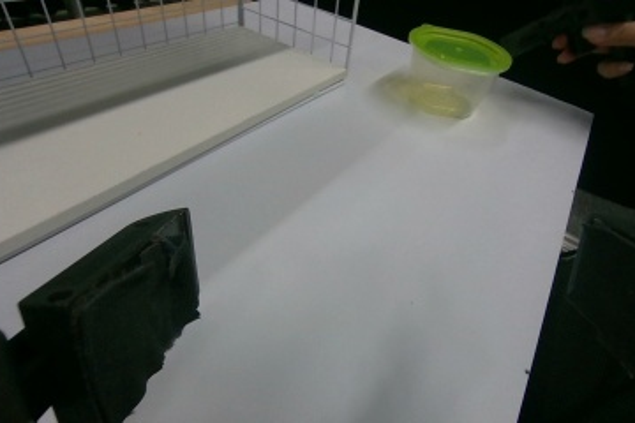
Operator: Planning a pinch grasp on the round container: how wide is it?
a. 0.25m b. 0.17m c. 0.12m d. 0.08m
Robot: d
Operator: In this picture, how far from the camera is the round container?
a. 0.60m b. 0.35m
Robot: b
